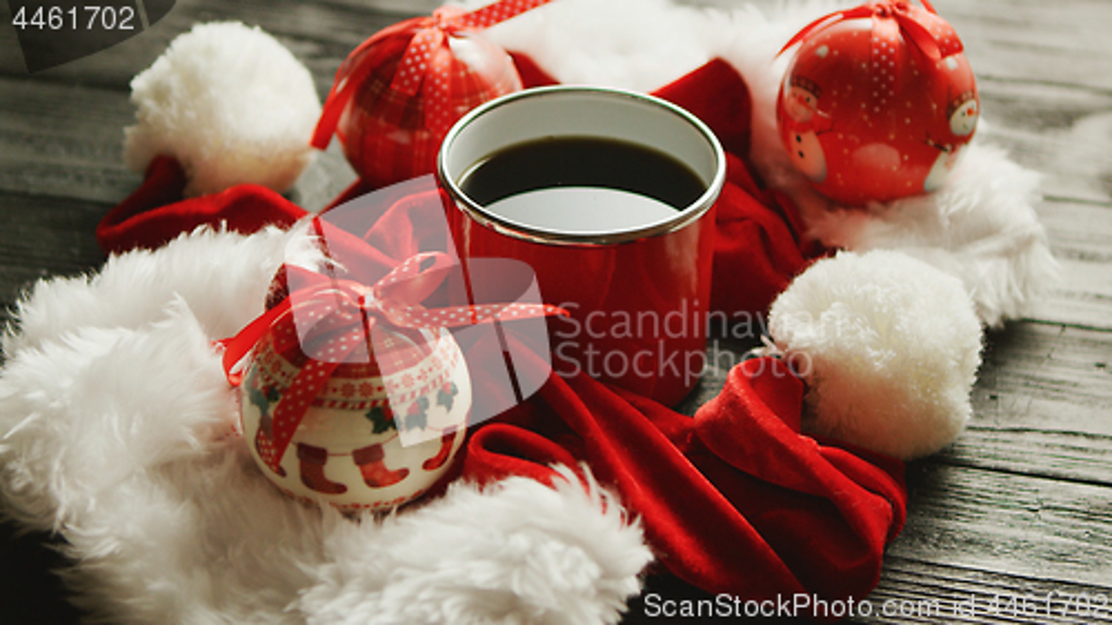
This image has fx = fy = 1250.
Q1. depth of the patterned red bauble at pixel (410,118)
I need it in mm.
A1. 435 millimeters.

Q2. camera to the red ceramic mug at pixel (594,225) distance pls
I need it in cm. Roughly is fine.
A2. 39 centimeters.

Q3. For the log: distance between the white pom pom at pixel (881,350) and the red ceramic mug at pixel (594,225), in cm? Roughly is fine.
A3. 10 centimeters.

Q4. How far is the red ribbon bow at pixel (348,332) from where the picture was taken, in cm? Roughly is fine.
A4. 32 centimeters.

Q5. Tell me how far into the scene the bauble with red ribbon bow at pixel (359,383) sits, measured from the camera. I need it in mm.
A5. 320 millimeters.

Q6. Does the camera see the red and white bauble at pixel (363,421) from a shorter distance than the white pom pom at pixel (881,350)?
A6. Yes.

